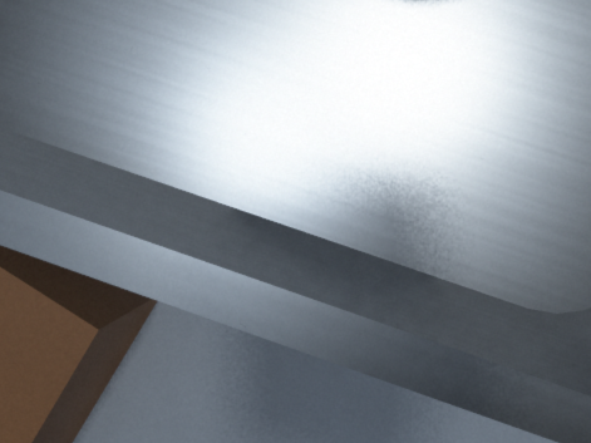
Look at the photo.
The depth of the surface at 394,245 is 14.0 cm.
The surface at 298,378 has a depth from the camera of 14.6 cm.
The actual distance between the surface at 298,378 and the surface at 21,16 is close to 8.4 cm.
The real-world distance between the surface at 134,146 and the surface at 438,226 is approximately 5.7 cm.
